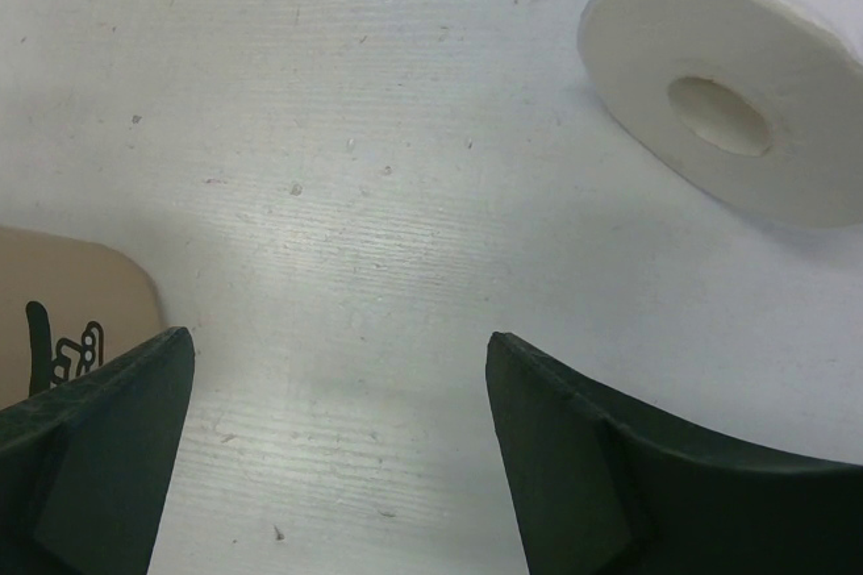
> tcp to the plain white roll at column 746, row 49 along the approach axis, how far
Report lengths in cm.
I'd say 6 centimeters.
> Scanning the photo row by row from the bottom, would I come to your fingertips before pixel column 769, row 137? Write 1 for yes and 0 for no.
1.
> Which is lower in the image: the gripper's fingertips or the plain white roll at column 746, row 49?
The gripper's fingertips are lower in the image.
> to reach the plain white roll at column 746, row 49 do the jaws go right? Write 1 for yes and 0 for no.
1
